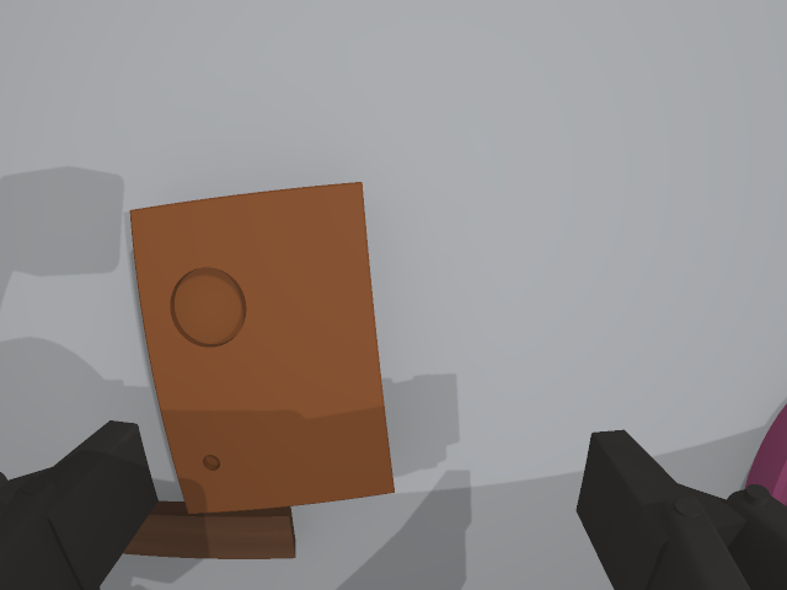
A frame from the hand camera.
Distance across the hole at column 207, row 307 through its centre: 19 mm
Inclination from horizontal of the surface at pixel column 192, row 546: 0 deg
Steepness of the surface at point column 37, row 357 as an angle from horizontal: 0 deg
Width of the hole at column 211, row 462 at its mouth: 5 mm
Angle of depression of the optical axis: 79 deg
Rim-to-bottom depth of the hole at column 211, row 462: 3 mm
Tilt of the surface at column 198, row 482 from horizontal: 0 deg
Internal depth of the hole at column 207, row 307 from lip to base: 4 mm
